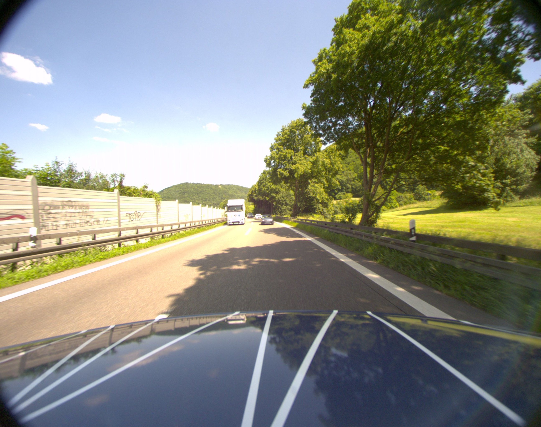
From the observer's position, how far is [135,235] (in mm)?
10729

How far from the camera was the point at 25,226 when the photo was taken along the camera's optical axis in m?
6.88

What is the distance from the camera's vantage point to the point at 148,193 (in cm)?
1491

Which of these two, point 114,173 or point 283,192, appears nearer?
point 114,173

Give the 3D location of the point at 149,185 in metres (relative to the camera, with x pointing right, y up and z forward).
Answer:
(-9.60, 2.42, 14.99)

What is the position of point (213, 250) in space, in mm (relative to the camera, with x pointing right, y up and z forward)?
(-2769, -1686, 9113)

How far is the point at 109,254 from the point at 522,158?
140ft

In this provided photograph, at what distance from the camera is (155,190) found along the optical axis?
15.3m

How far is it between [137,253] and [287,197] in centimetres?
5004

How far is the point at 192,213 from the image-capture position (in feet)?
76.0

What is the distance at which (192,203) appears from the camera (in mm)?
23069

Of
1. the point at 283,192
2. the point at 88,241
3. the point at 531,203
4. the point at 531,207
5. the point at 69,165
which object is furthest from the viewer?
the point at 283,192

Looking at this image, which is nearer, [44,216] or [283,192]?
[44,216]

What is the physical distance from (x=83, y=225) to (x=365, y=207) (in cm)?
1522

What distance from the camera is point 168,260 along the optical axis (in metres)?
7.41

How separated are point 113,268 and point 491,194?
1655 cm

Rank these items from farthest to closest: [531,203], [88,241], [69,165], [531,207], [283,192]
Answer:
[283,192]
[531,203]
[531,207]
[69,165]
[88,241]

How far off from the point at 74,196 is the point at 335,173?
30.9m

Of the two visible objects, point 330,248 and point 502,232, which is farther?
point 502,232

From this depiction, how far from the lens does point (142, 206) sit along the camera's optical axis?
1341cm

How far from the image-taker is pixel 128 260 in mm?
7938

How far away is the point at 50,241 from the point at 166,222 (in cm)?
1052

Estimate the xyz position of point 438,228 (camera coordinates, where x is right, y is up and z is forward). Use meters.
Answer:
(14.98, -1.13, 17.08)
